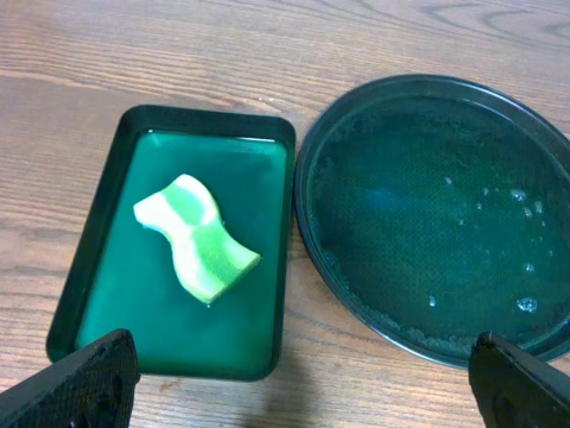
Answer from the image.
Q: Determine whether the yellow-green wavy sponge is within 200 mm of the end-effector fingertips. Format: JSON
A: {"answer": false}
